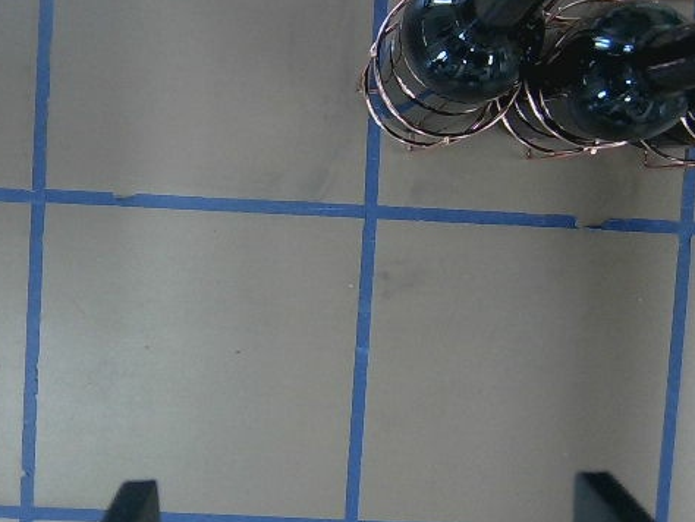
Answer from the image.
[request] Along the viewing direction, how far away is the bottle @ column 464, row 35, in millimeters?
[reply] 316 millimeters
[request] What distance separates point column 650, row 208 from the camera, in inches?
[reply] 20.3 inches
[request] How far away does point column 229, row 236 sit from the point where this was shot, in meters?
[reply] 0.498 meters
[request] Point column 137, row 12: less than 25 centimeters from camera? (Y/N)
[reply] N
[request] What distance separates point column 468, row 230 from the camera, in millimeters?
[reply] 509 millimeters
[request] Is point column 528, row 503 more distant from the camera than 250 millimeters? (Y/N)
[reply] Y
